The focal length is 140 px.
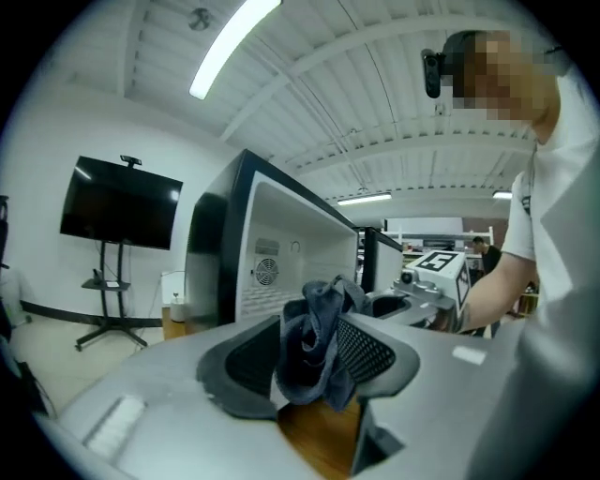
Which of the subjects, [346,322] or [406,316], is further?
[406,316]

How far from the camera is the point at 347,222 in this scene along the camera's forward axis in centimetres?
38.2

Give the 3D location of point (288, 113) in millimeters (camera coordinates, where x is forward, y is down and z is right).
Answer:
(1474, -1724, -222)

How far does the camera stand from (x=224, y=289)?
13.7cm

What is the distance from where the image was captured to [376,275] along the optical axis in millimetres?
428

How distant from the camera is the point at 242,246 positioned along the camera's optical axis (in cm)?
15.3

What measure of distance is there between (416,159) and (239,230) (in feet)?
9.437

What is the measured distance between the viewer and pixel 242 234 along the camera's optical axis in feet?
0.501

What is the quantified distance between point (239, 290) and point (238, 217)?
8.2 centimetres

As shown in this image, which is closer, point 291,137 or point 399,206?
point 291,137

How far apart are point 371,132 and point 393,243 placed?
1.945 m

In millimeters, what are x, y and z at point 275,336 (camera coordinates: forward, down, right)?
(85, 62, -20)

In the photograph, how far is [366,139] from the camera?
5.642ft

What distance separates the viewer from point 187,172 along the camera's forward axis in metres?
1.447

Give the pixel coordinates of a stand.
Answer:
[101, 285]

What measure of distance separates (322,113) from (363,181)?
1.686 metres

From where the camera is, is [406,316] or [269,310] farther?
[269,310]

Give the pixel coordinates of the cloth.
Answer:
(314, 342)

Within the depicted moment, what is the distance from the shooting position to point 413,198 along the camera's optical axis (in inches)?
103.15
